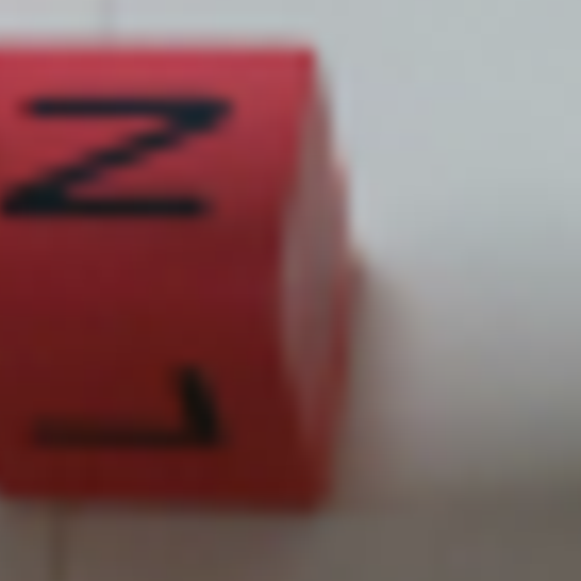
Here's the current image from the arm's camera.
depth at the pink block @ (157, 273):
159 millimetres
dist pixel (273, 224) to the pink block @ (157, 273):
12 millimetres
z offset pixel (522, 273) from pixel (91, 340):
33 millimetres
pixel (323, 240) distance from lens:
179 millimetres
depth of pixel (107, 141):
172 millimetres
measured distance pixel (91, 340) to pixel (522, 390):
50 millimetres
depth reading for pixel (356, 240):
202 millimetres
